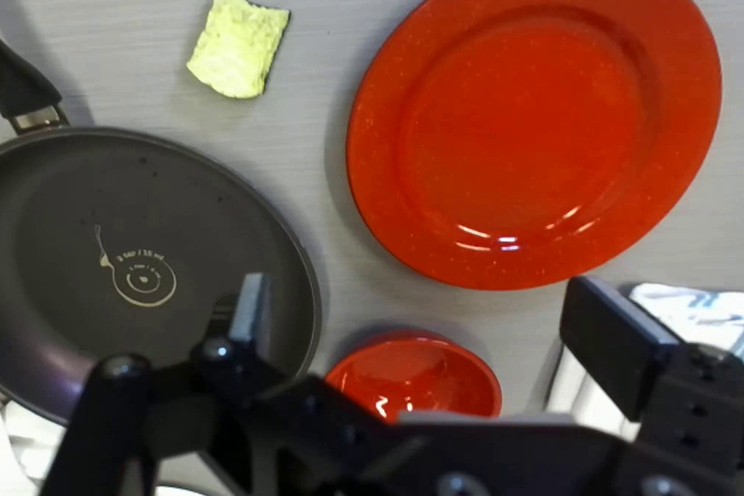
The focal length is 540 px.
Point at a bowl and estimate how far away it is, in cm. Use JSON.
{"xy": [418, 380], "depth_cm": 53.8}
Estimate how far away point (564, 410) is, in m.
0.52
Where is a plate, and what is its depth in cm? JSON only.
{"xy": [533, 130], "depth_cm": 40.6}
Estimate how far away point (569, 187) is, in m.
0.43
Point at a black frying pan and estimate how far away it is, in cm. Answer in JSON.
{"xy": [114, 262], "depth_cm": 47.7}
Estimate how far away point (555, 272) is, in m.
0.44
